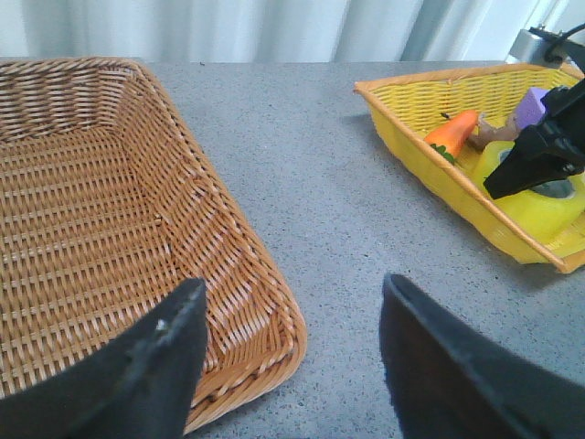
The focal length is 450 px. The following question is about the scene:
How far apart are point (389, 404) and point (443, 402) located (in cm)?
25.4

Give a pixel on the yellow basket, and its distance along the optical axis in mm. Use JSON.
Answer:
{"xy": [429, 174], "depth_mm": 446}

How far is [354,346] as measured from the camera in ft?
1.085

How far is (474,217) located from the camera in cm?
41.8

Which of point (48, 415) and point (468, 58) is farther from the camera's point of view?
point (468, 58)

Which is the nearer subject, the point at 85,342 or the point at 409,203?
the point at 85,342

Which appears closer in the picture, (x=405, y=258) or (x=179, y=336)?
(x=179, y=336)

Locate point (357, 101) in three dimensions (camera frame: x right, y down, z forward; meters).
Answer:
(0.086, -0.132, 0.600)

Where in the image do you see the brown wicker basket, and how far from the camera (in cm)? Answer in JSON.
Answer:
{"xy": [91, 219], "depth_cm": 33.9}

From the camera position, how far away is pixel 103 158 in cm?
38.6

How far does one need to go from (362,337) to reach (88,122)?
303 mm

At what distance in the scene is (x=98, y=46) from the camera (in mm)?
551

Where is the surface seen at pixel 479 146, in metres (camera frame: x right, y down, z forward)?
(0.227, -0.066, 0.552)

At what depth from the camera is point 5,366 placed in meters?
0.253

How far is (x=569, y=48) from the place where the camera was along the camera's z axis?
0.370 metres

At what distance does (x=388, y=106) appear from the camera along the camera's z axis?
1.729ft

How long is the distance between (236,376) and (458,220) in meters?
0.314

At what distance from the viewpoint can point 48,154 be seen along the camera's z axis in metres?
0.377

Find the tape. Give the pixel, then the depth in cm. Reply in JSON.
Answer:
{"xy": [540, 208], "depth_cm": 41.4}

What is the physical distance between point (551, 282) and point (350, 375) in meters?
0.237
